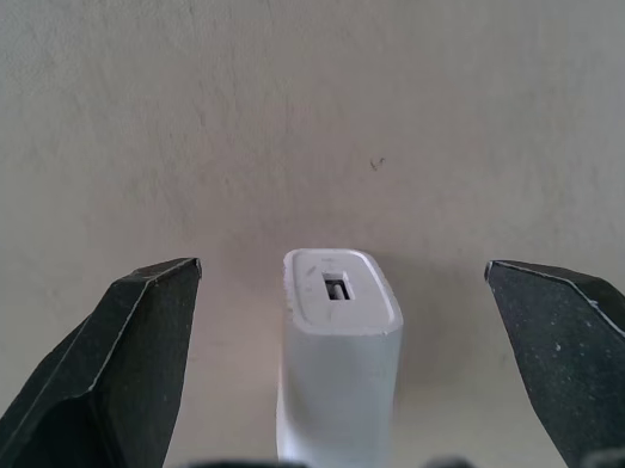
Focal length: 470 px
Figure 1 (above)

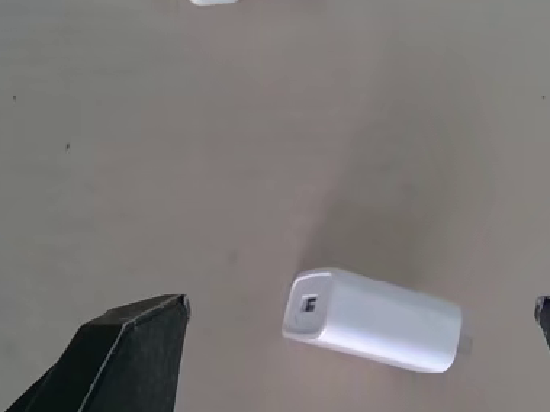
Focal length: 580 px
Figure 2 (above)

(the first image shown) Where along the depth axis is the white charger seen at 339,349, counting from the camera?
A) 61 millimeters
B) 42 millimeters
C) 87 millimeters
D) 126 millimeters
C
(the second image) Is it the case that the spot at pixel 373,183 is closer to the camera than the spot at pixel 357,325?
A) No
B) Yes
A
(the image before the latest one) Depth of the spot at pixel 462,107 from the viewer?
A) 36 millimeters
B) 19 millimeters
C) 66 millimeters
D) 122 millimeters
D
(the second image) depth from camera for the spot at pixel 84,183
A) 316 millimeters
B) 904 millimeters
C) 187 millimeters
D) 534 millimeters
C
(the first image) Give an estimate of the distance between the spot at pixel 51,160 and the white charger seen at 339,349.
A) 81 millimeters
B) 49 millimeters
A
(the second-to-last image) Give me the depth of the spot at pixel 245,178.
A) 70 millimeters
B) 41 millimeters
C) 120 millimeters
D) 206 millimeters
C
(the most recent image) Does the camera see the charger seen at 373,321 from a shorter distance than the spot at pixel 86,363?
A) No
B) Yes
A
